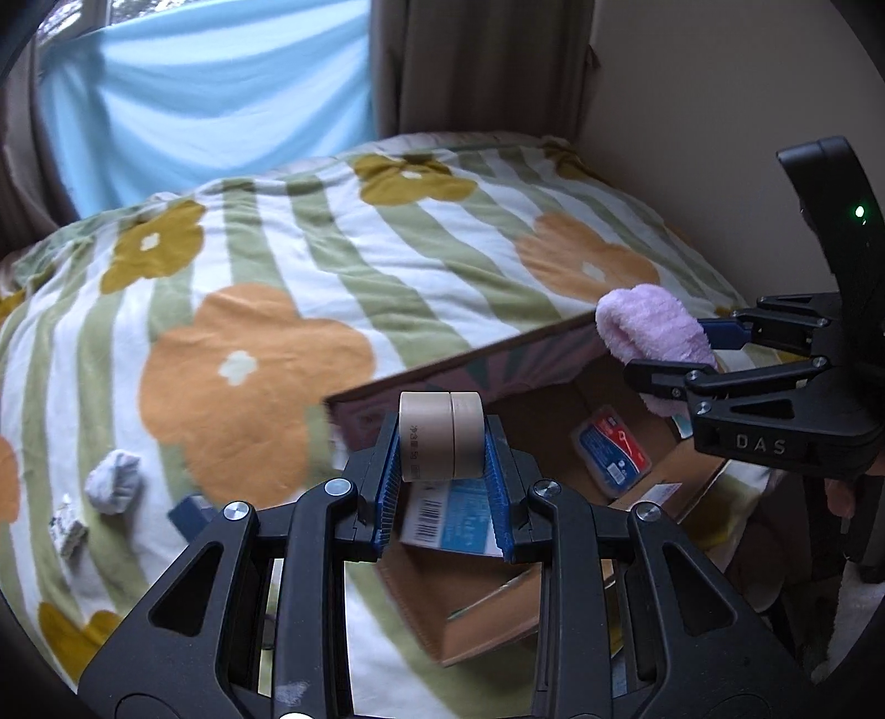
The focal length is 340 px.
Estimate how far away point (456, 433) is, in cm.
10.9
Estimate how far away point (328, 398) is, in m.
0.195
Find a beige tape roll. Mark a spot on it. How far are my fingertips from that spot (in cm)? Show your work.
Where the fingertips would meet: pixel (442, 427), depth ≈ 13.1 cm
Beige tape roll: pixel (441, 425), depth ≈ 11.0 cm
Ahead = object depth − fingertip depth = 11.0 − 13.1 = -2.1 cm
Right of the fingertips ≈ -0.1 cm
Down from the fingertips ≈ -0.6 cm
Straight-line distance = √(ahead² + right² + down²) = √((-2.1)² + (-0.1)² + (-0.6)²) = 2.2 cm
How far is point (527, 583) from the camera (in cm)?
18.7
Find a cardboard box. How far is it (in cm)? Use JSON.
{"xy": [465, 605], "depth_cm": 20.0}
